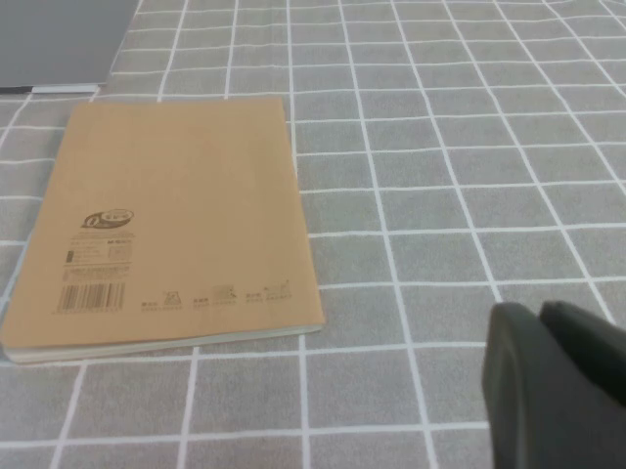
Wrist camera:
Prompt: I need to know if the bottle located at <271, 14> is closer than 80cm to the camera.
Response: Not in the image.

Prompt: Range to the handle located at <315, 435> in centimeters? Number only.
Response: No handle in view.

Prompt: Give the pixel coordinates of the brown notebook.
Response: <176, 215>

